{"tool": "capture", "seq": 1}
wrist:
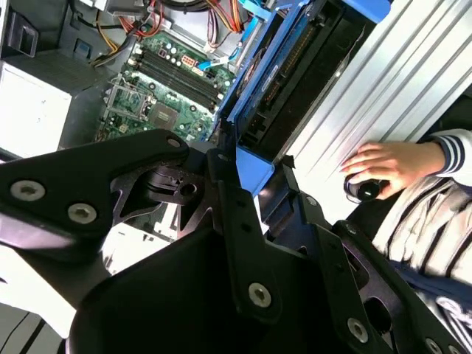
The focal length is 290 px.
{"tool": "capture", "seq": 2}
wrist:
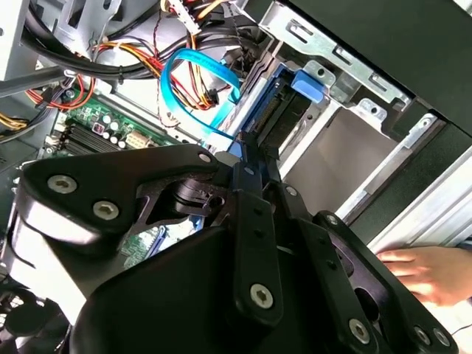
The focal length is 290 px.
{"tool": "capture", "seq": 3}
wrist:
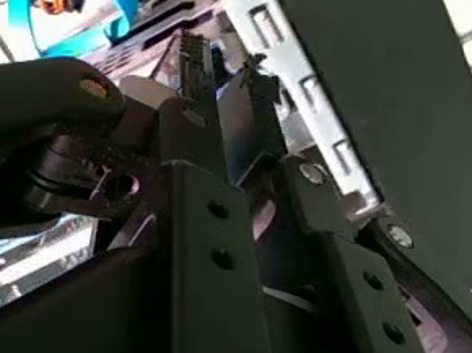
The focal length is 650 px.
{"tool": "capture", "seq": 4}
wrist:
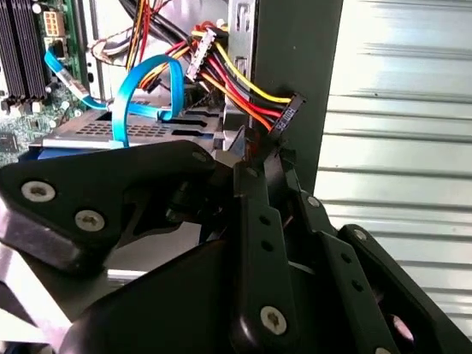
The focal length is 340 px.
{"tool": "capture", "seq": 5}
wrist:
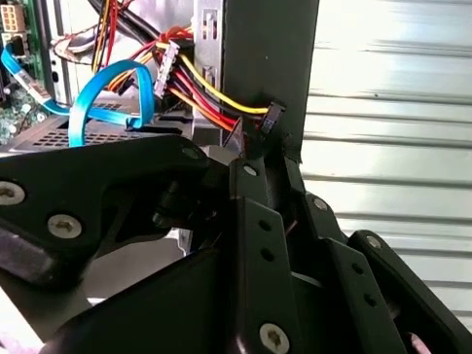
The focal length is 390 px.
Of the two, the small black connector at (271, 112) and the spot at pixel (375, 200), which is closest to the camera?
the small black connector at (271, 112)
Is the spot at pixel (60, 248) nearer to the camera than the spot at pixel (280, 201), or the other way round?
the spot at pixel (60, 248)
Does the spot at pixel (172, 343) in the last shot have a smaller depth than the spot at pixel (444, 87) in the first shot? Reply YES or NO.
YES
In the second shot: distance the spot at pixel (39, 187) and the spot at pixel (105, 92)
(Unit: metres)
0.270 metres
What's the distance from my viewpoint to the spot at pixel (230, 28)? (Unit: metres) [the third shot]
0.209 metres
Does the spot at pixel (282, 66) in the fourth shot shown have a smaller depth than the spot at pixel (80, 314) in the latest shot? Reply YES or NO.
NO
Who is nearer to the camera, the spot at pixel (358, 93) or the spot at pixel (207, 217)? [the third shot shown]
the spot at pixel (207, 217)
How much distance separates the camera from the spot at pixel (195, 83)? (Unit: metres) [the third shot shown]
0.138 metres
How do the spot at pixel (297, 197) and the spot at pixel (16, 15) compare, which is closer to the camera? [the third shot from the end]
the spot at pixel (297, 197)
